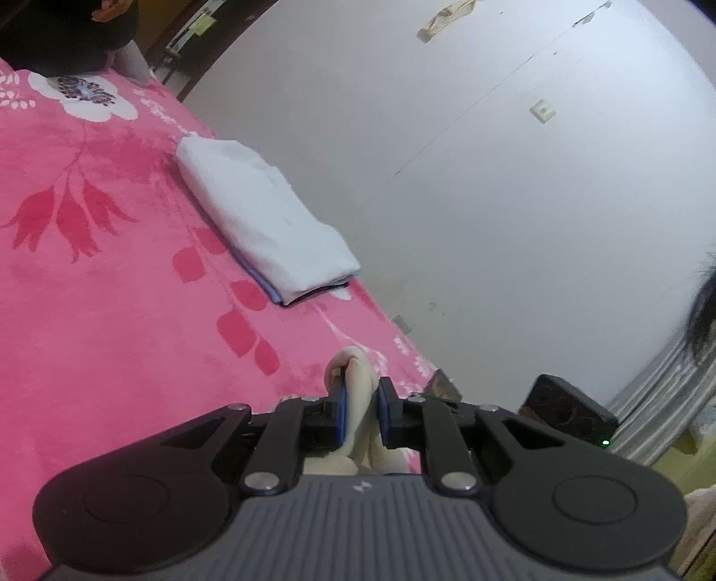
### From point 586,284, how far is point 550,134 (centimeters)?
It's about 62.1 cm.

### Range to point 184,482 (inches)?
Point 184,482 sits about 2.1 in away.

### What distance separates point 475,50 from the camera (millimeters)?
Its depth is about 1051 mm.

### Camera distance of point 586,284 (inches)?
Its depth is about 44.3 in.

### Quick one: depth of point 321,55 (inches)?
48.1 in.

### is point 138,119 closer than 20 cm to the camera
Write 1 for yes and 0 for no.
0

